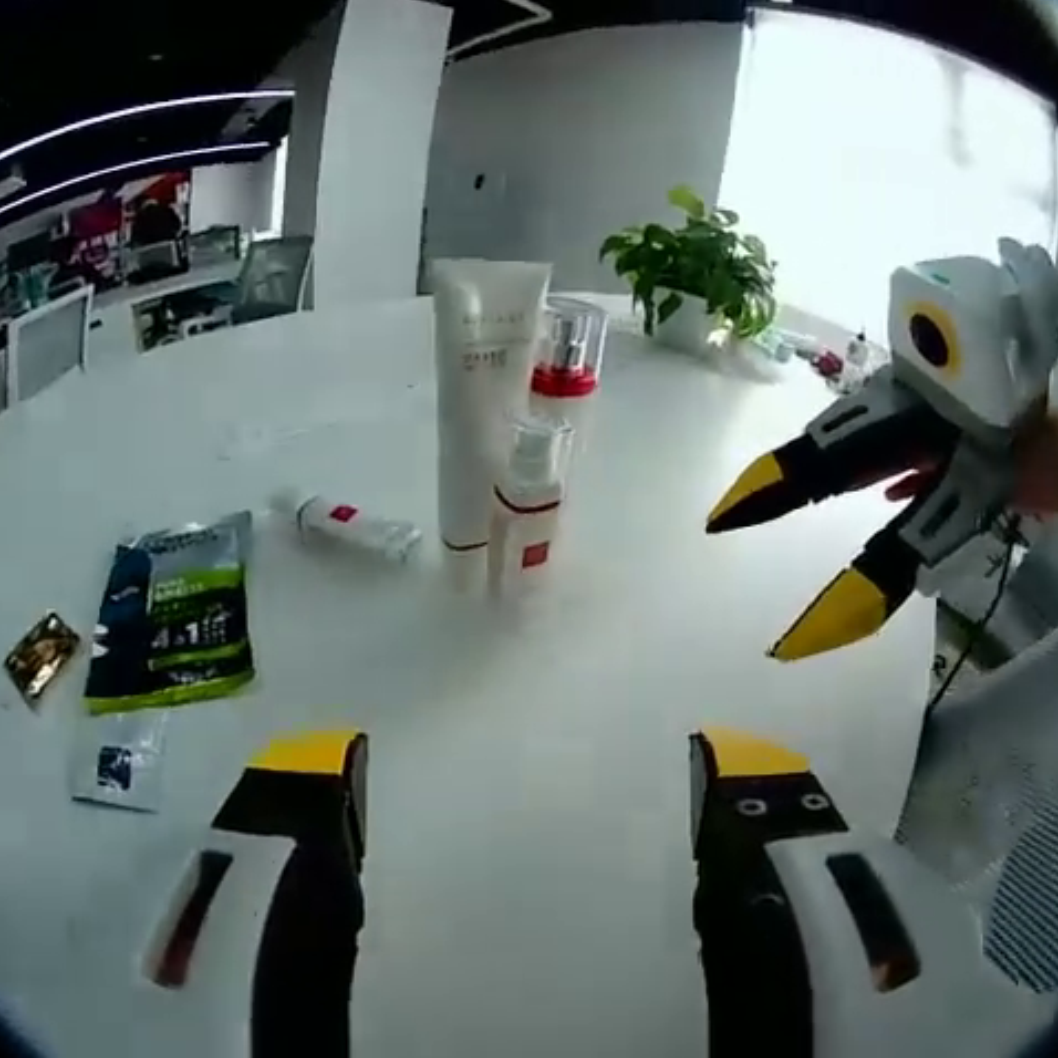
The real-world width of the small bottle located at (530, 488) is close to 3.1 centimetres.
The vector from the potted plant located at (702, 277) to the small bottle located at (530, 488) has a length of 82.4 centimetres.
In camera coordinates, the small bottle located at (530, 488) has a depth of 21.3 centimetres.
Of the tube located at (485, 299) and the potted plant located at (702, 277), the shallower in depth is the tube.
